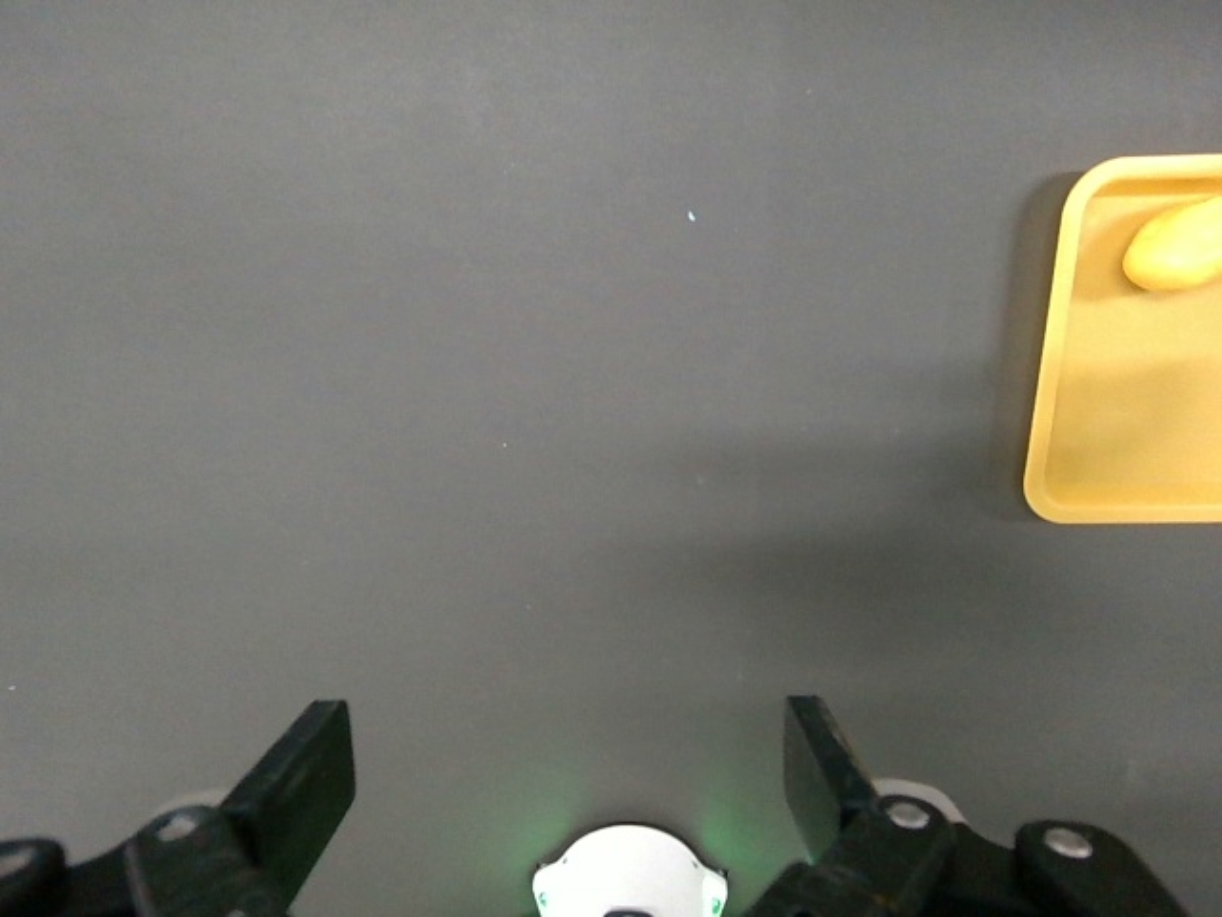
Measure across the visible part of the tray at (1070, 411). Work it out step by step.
Real size ≈ 26.0 cm
Opposite edges: (1122, 157), (1122, 522)
Size in pixels = 522 - 157 = 365 px
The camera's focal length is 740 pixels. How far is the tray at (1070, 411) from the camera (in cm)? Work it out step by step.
Depth = focal length * real size / size in pixels = 740 * 26.0 / 365 = 52.7 cm
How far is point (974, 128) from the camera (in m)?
0.512
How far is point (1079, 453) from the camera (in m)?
0.568
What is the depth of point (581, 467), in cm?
59.5
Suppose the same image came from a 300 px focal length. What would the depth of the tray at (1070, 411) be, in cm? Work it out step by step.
Depth = focal length * real size / size in pixels = 300 * 26.0 / 365 = 21.4 cm
